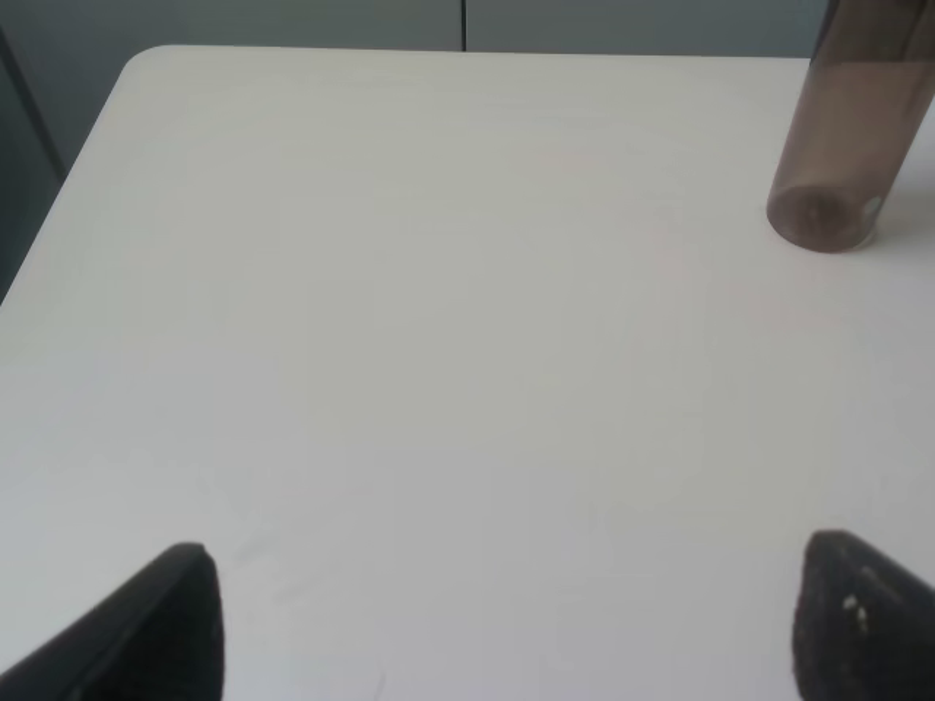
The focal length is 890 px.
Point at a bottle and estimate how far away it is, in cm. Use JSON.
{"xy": [868, 91], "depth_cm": 44.8}
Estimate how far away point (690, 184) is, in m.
0.570
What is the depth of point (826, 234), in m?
0.520
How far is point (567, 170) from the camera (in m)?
0.580
